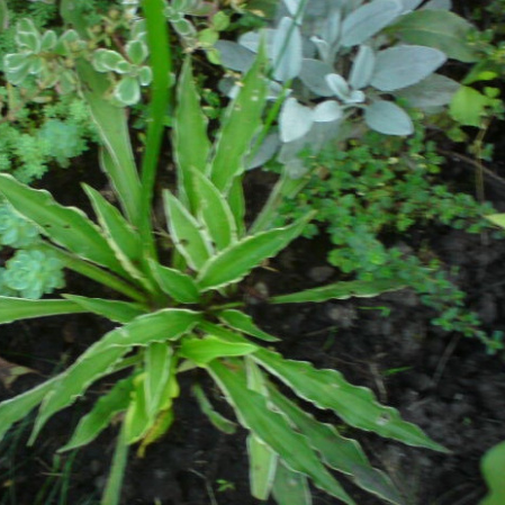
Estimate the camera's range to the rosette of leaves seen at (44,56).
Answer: Approximately 62.0 centimetres.
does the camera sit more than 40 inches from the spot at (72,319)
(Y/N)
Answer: N.
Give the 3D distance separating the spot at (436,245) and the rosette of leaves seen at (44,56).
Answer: Approximately 28.8 centimetres.
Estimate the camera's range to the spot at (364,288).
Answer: Approximately 61.5 centimetres.
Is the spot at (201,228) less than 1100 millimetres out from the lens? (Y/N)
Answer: Y.
